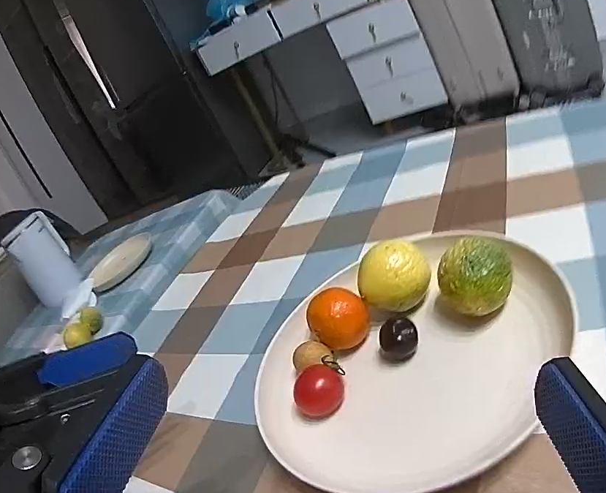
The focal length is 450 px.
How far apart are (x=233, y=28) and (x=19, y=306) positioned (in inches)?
56.24

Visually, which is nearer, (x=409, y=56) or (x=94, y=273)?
(x=94, y=273)

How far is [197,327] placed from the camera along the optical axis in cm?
43.5

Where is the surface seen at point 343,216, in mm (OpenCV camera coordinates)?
(44, -32, 478)

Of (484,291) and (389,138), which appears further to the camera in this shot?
(389,138)

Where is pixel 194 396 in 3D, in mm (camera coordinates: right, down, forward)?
(-91, 122, 346)

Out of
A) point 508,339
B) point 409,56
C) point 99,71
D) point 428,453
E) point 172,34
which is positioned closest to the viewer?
point 428,453

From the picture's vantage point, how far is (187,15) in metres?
2.052

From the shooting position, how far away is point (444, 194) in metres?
0.415

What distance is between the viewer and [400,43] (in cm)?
163.2

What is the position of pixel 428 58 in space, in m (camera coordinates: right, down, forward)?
(0.492, -0.755, 1.634)

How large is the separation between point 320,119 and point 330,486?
7.894 feet

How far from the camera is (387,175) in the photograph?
50.7cm

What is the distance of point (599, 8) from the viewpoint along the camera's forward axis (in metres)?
1.604

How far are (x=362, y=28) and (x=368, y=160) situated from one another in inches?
52.00

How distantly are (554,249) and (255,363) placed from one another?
241 millimetres

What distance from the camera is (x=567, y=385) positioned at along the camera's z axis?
0.287 feet

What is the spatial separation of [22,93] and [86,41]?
94.4 centimetres

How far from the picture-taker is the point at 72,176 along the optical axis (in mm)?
2965

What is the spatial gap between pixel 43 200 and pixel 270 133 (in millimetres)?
2145

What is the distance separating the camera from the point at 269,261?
473 mm

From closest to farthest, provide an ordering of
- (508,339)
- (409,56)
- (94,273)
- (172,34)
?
(508,339)
(94,273)
(409,56)
(172,34)
